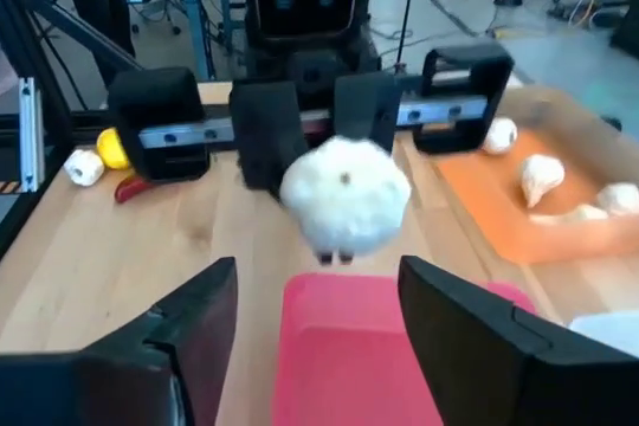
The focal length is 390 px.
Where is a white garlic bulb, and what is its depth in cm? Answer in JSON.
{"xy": [543, 173], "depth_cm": 43.5}
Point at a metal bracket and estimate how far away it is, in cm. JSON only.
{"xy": [31, 105], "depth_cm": 51.7}
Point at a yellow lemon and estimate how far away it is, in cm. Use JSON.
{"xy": [109, 155], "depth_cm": 51.3}
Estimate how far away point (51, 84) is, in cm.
53.0
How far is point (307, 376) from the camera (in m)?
0.316
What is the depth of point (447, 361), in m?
0.080
